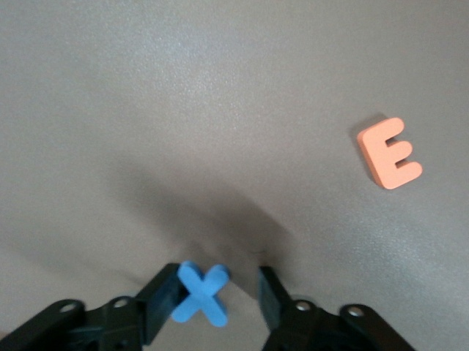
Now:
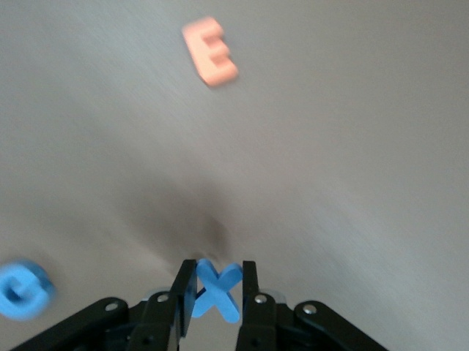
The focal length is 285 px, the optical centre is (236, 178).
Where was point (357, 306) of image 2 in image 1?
out of view
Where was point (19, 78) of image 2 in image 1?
[170, 199]
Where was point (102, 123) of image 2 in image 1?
[262, 239]
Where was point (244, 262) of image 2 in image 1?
on the gripper
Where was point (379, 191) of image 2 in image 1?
out of view
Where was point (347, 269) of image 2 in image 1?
out of view
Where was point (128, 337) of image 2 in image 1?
on the gripper
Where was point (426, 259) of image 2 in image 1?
out of view
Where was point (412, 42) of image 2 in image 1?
out of view
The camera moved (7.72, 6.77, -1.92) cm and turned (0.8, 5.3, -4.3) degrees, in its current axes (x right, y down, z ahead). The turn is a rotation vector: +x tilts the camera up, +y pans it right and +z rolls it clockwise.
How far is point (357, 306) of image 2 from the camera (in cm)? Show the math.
Same point in image 1: out of view, so can't triangulate
Depth ~ 19.3 cm
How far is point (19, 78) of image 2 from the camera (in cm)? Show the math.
Same point in image 1: (170, 199)
Lens distortion: small
With the camera's turn undone = (170, 199) rotated by (-0.8, -5.3, 4.3) degrees = (140, 197)
Shift in x = 140 - 19 = 121 px
Pixels from centre = 140 - 236 = -96 px
Depth = (focal length * move right - pixels from centre * move ahead) / shift = (285 * 7.72 - (-96) * (-1.92)) / 121 = (2200.2 - 184.32) / 121 = 2015.88 / 121 = 16.7 cm
